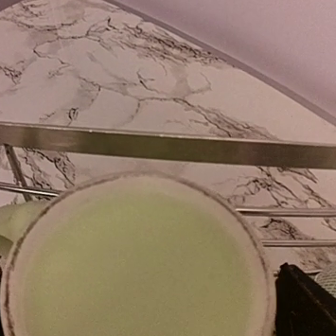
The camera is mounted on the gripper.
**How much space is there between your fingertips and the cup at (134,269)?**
roughly 0.039 m

